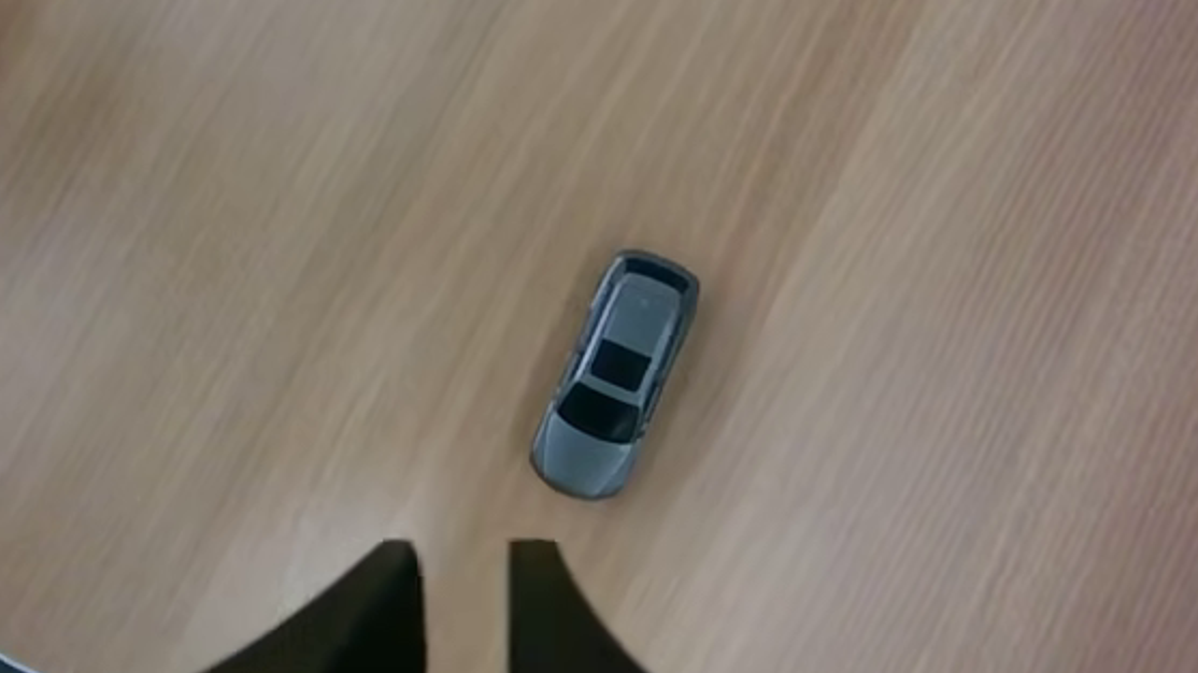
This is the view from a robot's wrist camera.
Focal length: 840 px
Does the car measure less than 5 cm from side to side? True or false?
true
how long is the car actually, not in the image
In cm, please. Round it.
7 cm
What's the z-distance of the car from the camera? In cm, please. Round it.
22 cm
